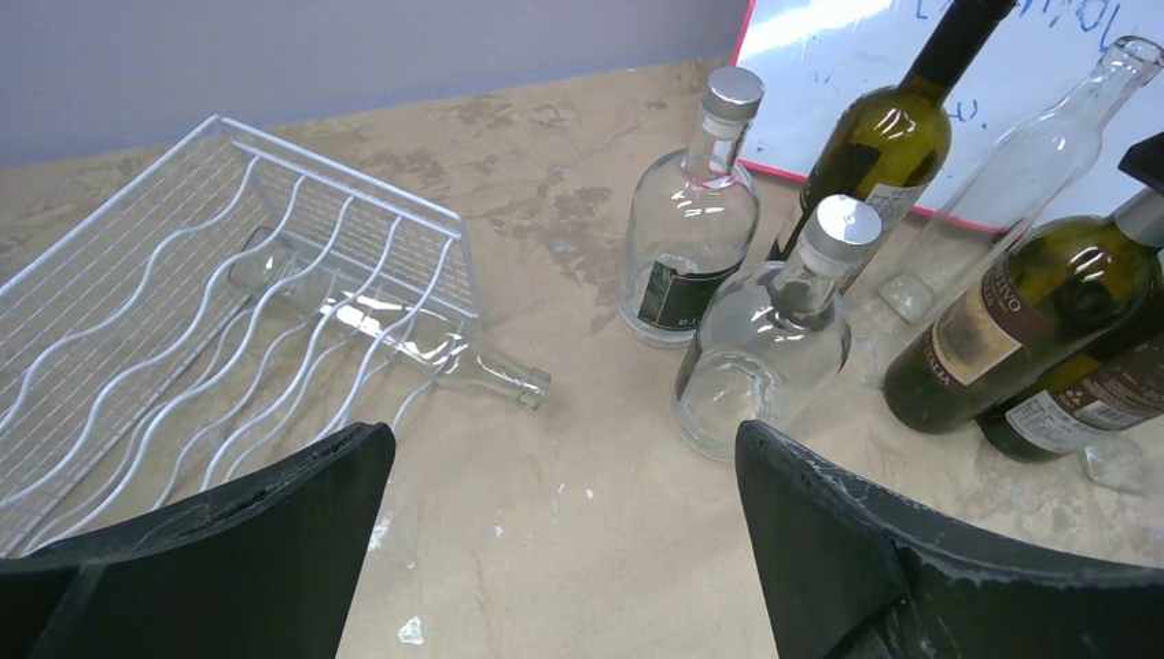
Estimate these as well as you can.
Operator: Would the brown label near (x=987, y=323) make it through a 3 centimetres-wide passage? Write 1 for yes and 0 for no.
Robot: 0
Operator: Between the dark green wine bottle near (x=887, y=147) and the rack, which is nearer the lens?
Robot: The dark green wine bottle.
Operator: In the actual world, the dark green wine bottle near (x=887, y=147) is how far from the rack near (x=203, y=378)?
Robot: 52.9 centimetres.
